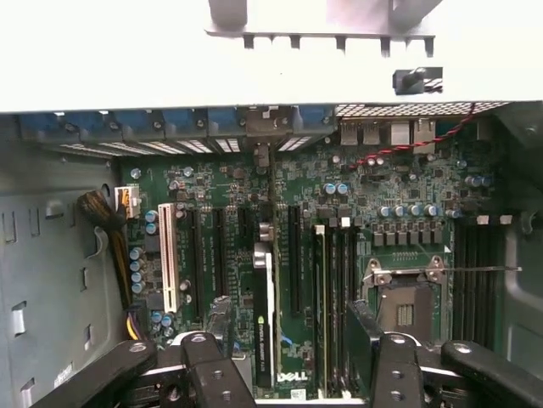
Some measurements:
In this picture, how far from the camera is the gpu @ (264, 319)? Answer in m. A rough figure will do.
Approx. 0.21 m.
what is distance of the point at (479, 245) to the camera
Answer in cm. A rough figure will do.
Approx. 29 cm.
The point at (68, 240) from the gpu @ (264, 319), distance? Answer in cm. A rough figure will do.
Approx. 13 cm.
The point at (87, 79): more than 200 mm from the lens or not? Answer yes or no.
No.
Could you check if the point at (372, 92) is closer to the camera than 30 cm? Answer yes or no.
Yes.
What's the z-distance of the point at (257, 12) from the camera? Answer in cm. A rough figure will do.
Approx. 27 cm.
